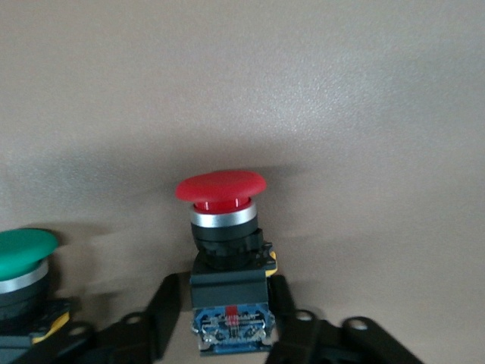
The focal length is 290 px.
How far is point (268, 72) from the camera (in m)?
0.138
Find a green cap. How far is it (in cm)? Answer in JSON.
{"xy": [22, 249], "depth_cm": 13.1}
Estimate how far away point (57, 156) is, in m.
0.145
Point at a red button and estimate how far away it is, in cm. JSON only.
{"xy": [222, 189], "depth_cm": 12.3}
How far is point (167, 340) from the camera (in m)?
0.137
